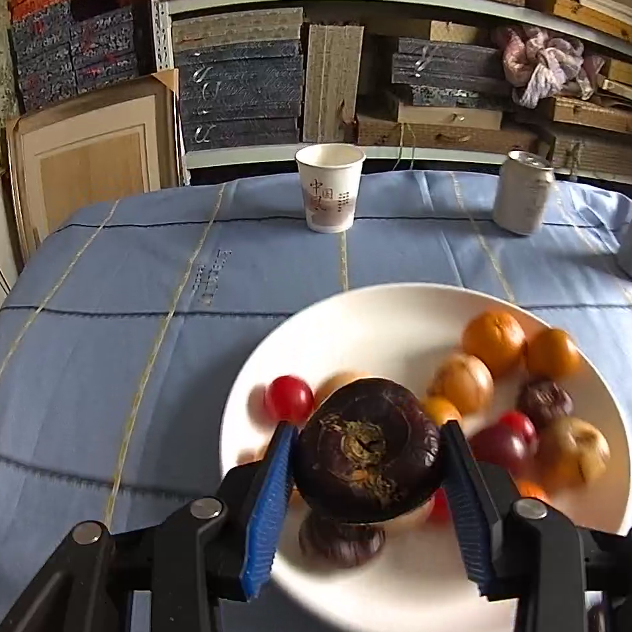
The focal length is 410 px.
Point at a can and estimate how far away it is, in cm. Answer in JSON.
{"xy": [525, 180], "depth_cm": 40.9}
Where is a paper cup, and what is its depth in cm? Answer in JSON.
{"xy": [330, 169], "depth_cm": 37.3}
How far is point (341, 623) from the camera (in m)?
0.145
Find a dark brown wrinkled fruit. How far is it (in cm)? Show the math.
Location: (370, 443)
Opposite edges: (305, 500), (425, 414)
Size in the image = sqrt((425 - 305)^2 + (500 - 414)^2) = 148 px
Physical size ≈ 4.1 cm
Distance from the camera = focal length * physical size / size in the image = 410 * 4.1 / 148 = 11.4 cm
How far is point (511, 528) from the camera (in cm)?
7.3
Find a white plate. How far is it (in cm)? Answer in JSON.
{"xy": [414, 595], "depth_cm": 17.7}
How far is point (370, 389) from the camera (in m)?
0.118
